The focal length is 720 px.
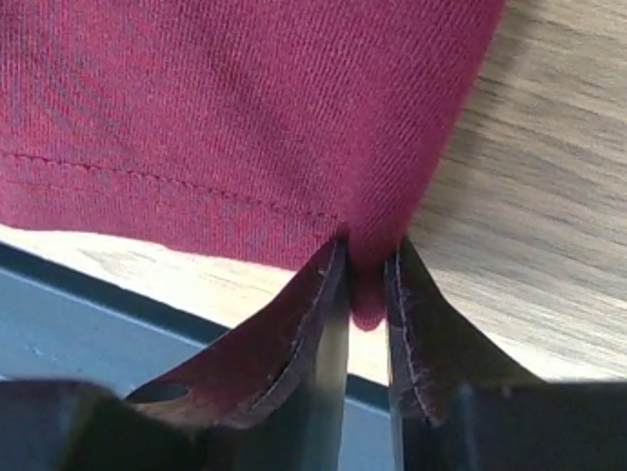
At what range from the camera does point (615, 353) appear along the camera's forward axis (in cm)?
15.3

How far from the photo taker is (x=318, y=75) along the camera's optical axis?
106 millimetres

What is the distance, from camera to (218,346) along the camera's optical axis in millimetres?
95

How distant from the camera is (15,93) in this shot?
0.14 m

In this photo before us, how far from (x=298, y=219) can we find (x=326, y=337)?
0.03 meters

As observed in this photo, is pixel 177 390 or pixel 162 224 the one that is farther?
pixel 162 224

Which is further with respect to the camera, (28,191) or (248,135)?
(28,191)

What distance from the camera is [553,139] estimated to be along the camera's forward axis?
0.348ft

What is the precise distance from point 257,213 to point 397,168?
3.8 centimetres

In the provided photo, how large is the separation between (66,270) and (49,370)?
0.321 feet

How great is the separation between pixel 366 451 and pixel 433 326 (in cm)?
17.5

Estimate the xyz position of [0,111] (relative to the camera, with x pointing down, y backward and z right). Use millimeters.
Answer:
(-24, -146, -61)

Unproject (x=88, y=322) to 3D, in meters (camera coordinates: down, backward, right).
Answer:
(0.030, -0.262, -0.077)

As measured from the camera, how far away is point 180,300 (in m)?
0.22

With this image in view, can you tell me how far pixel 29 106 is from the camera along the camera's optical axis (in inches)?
5.51

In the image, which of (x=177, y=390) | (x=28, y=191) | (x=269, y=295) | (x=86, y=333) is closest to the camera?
(x=177, y=390)

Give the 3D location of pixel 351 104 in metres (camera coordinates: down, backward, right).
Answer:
(-0.020, -0.108, 0.006)

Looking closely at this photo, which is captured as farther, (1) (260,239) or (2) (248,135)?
(1) (260,239)

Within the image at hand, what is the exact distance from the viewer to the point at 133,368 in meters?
0.28

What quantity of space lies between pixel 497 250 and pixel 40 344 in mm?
221

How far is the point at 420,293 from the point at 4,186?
10.5 centimetres

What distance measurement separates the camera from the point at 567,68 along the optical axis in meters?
0.09

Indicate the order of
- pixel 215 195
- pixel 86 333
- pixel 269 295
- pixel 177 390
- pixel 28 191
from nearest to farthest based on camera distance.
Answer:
pixel 177 390 → pixel 269 295 → pixel 215 195 → pixel 28 191 → pixel 86 333
